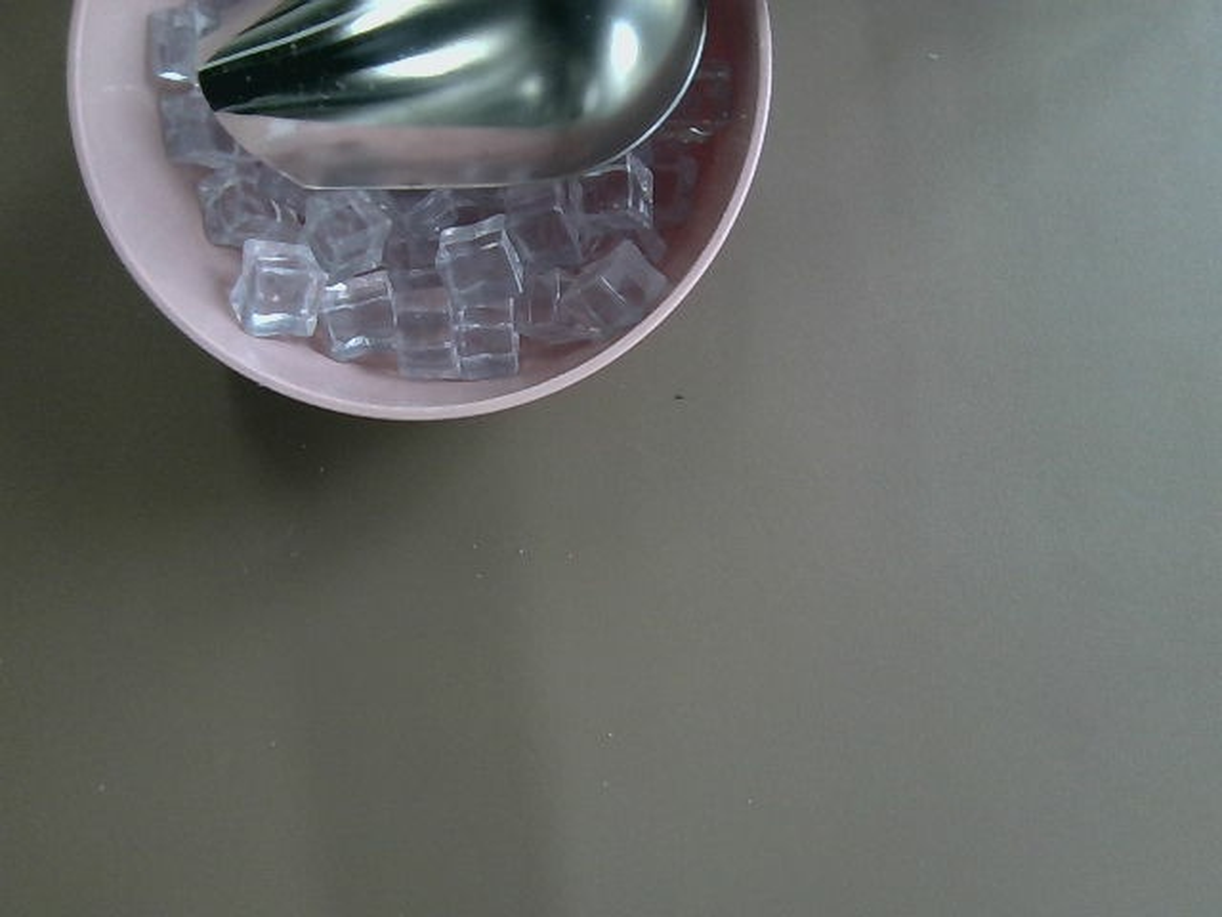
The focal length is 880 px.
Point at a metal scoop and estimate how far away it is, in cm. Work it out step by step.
Location: (354, 94)
Edges: (203, 93), (682, 93)
Size in the image = 682 − 203 = 479 px
True size ≈ 14.1 cm
Distance from the camera = focal length × true size ÷ size in the image = 880 × 14.1 ÷ 479 = 25.9 cm
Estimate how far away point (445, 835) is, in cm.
34.4
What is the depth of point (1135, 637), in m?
0.340
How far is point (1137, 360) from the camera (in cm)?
34.1
